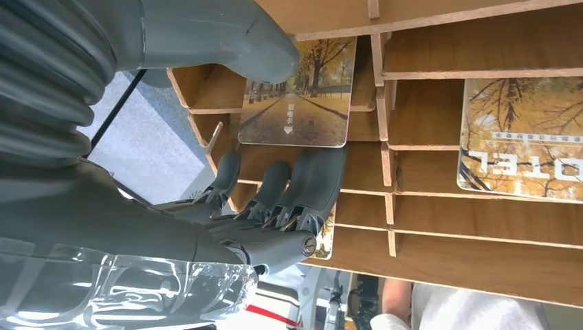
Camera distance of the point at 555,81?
Approximately 11.5 centimeters.

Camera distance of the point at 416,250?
Approximately 17.4 centimeters.

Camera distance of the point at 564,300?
Approximately 14.5 centimeters.

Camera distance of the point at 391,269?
Approximately 17.3 centimeters.

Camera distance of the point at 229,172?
Approximately 16.8 centimeters.

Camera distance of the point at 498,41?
Approximately 11.1 centimeters.

